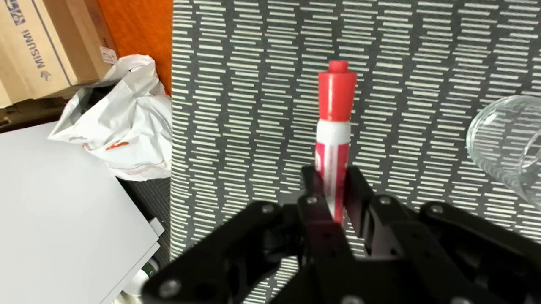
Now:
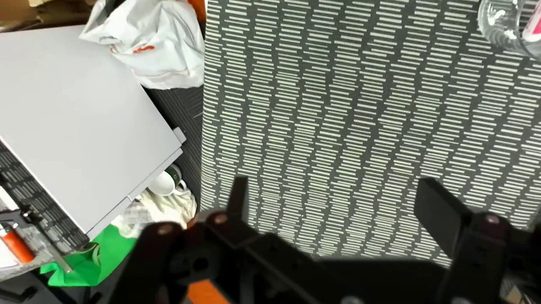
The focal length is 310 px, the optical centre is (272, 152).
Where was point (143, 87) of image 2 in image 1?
[119, 179]
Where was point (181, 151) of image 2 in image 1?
[158, 245]
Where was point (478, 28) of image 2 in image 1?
[469, 156]
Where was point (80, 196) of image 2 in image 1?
out of view
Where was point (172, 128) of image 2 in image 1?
[149, 220]
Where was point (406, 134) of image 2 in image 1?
hidden
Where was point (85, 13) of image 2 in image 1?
[59, 109]
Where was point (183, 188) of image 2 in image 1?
hidden
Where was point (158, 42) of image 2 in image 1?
[133, 137]
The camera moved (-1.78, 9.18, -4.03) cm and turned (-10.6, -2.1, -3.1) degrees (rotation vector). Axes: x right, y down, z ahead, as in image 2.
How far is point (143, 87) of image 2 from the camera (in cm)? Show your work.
In image 1: (119, 179)
Lens distortion: small
Without the rotation = (119, 179) rotated by (10.6, 2.1, 3.1) degrees = (133, 114)
Parallax in y = 114 - 87 = 27 px
Pixels from centre = 114 - 152 = -38 px
Depth = (focal length × move down - pixels from centre × move ahead) / parallax = (310 × 9.18 - (-38) × (-4.03)) / 27 = (2845.8 - 153.14) / 27 = 2692.66 / 27 = 99.7 cm
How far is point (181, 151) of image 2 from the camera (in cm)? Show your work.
In image 1: (158, 245)
Lens distortion: small
Without the rotation = (158, 245) rotated by (10.6, 2.1, 3.1) degrees = (171, 179)
Parallax in y = 179 - 151 = 28 px
Pixels from centre = 179 - 152 = 27 px
Depth = (focal length × move down - pixels from centre × move ahead) / parallax = (310 × 9.18 - 27 × (-4.03)) / 28 = (2845.8 - (-108.81)) / 28 = 2954.61 / 28 = 105.5 cm
